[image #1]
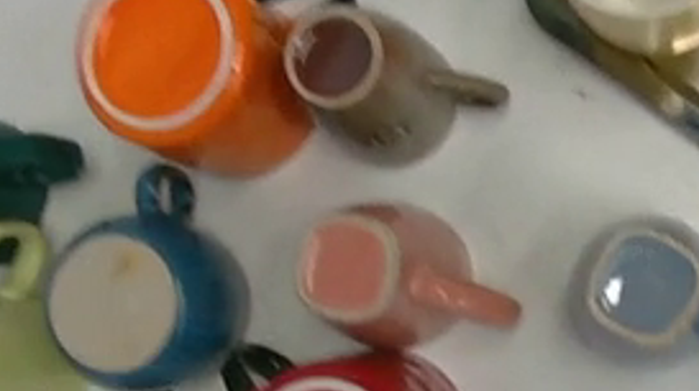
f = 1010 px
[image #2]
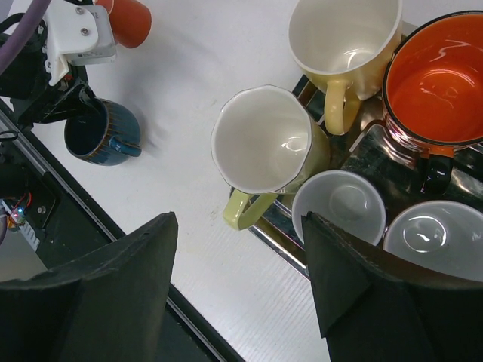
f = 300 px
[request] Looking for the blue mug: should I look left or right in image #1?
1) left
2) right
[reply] 1) left
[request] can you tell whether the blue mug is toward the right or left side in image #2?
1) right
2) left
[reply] 2) left
